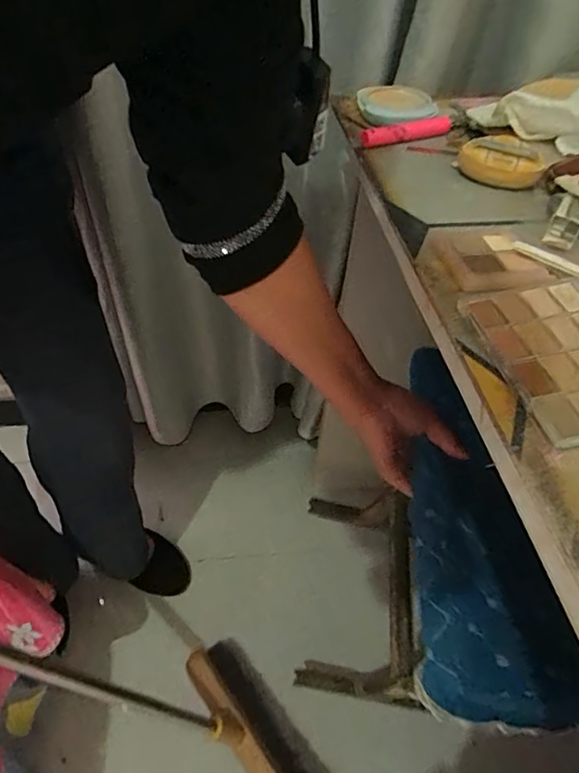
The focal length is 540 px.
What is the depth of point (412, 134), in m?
0.475
